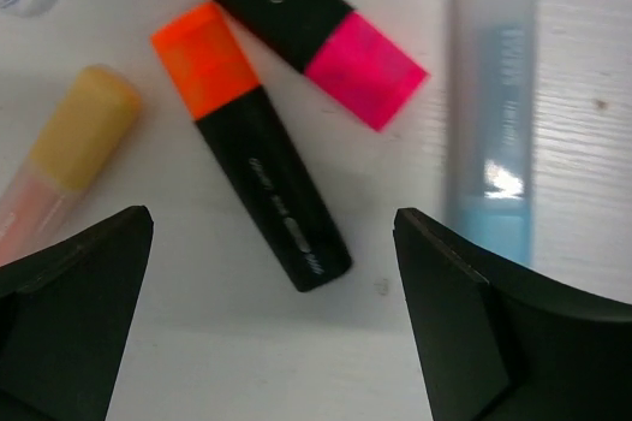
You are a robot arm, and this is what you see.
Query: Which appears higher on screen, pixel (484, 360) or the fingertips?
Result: the fingertips
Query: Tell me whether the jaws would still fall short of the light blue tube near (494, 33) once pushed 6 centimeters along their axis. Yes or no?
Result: no
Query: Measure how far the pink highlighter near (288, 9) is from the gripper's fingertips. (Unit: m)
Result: 0.065
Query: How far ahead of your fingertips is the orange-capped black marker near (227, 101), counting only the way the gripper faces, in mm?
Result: 31
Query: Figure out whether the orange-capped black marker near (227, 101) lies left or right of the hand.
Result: left
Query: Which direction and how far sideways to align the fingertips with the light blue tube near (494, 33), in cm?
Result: right by 7.0
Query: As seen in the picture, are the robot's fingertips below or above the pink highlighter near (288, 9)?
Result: below
